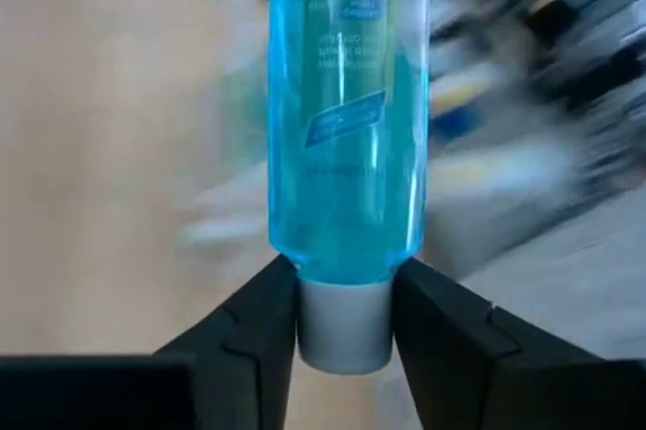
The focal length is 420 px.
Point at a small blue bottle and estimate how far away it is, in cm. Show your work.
Pixel: (348, 37)
Opposite edges: (269, 165), (425, 166)
Size in the image = √((425 - 269)² + (166 - 165)²) = 156 px
Real size ≈ 3.4 cm
Distance = focal length × real size / size in the image = 420 × 3.4 / 156 = 9.2 cm
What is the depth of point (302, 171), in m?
0.089
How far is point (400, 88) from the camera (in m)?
0.087
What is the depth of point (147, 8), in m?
0.366
